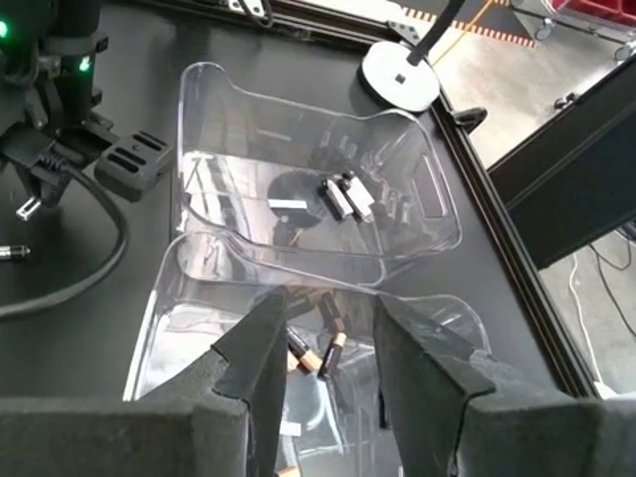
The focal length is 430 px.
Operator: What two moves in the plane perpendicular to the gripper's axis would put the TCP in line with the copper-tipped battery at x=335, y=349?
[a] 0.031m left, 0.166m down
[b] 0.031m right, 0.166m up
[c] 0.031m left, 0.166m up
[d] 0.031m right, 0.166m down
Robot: d
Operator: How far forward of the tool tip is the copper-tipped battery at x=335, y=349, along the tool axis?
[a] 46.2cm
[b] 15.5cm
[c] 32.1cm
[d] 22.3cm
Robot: d
